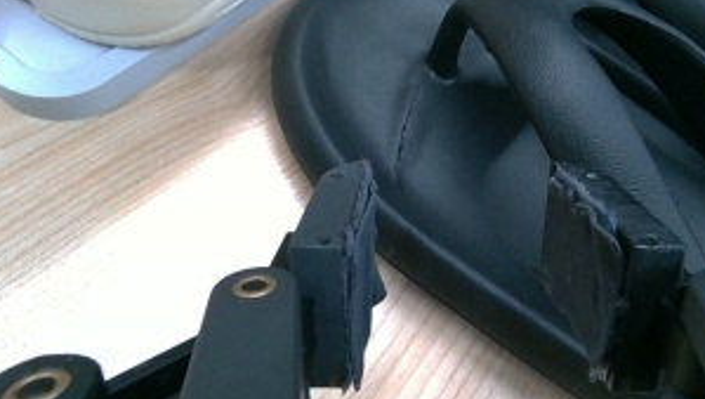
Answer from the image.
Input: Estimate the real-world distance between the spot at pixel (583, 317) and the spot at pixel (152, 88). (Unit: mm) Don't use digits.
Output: One hundred fifty-eight millimetres
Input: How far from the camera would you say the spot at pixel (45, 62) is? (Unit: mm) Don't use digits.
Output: One hundred seventy-one millimetres
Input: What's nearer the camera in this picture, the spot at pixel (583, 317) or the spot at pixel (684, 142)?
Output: The spot at pixel (583, 317)
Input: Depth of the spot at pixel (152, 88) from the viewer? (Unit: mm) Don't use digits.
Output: One hundred eighty-four millimetres
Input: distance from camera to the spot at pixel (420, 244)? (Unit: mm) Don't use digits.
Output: One hundred forty-eight millimetres
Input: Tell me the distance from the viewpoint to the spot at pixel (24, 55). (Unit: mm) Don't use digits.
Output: One hundred seventy-one millimetres
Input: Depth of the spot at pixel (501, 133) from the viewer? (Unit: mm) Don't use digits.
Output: One hundred seventy-nine millimetres
